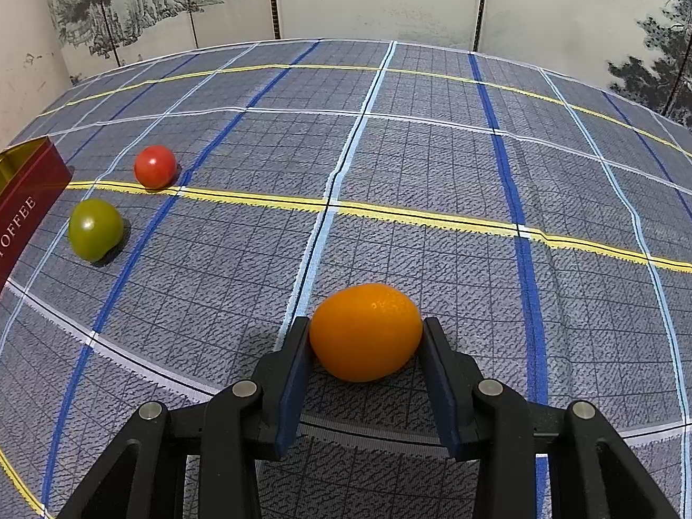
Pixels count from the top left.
Would the small orange fruit located at (366,340) make it through a 15 millimeters-wide passage?
=> No.
Between the red tomato located at (156,166) and the small orange fruit located at (366,340), what's closest to the camera?
=> small orange fruit
I need to know which of the green tomato located at (95,229) and the blue-grey checked cloth located at (473,161) is farther from the camera.
=> blue-grey checked cloth
